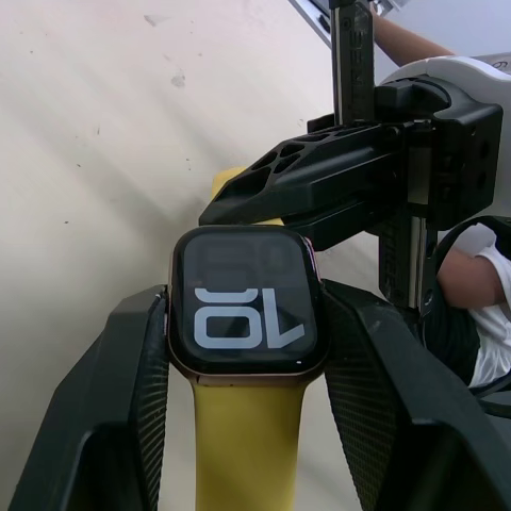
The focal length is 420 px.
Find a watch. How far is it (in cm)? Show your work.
Position in the image: (246, 329)
Edges: (177, 368), (322, 368)
Apparent size = 322 - 177 = 145 px
Physical size: about 2.9 cm
Distance from the camera = focal length * physical size / apparent size = 420 * 2.9 / 145 = 8.4 cm
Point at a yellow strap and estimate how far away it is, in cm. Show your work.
Position in the image: (246, 425)
Edges: (196, 447), (297, 447)
Apparent size = 297 - 196 = 101 px
Physical size: about 2.1 cm
Distance from the camera = focal length * physical size / apparent size = 420 * 2.1 / 101 = 8.7 cm
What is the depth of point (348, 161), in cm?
12.6
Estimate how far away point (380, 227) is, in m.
0.161
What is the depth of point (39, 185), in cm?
16.5
